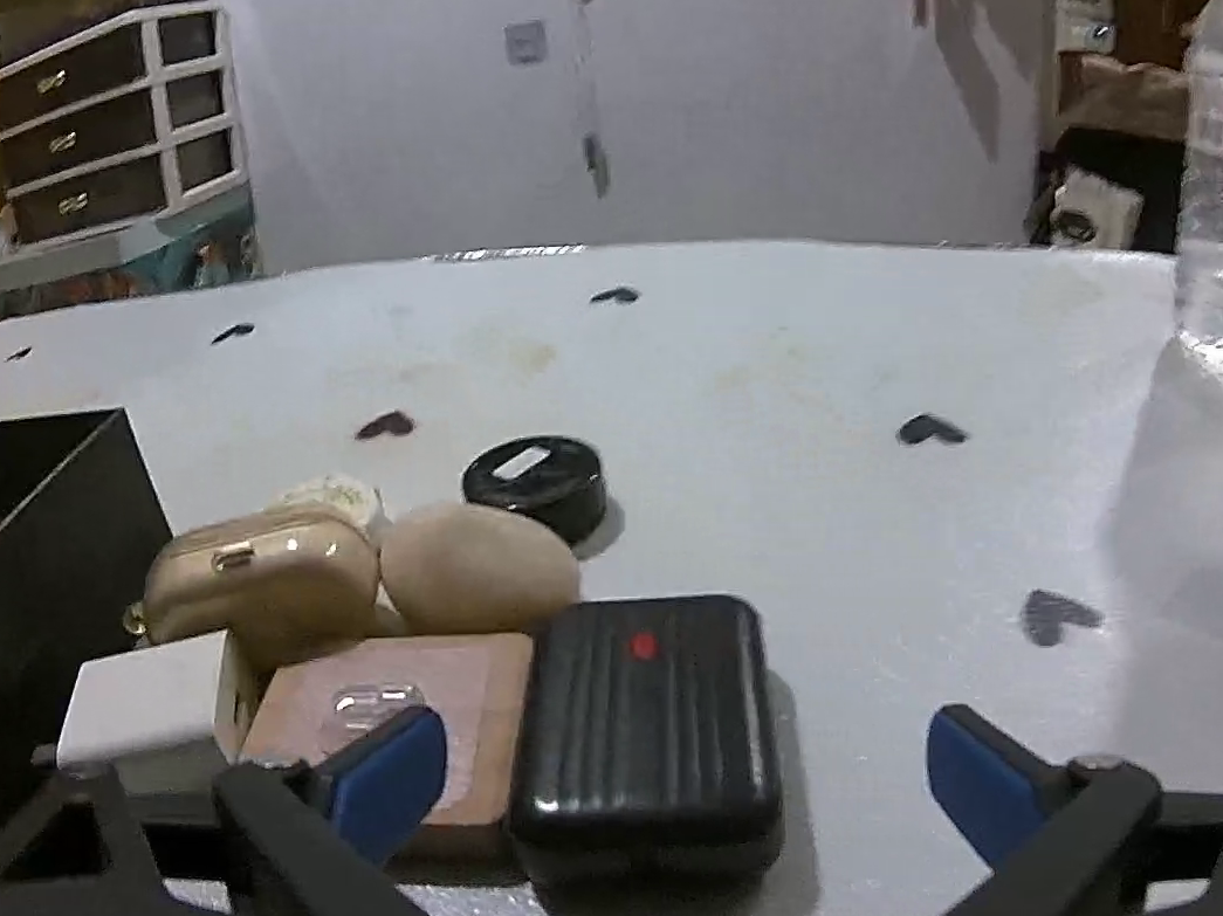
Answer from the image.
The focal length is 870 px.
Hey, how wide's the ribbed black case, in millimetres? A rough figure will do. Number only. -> 56
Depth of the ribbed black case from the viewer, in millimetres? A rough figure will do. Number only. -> 185
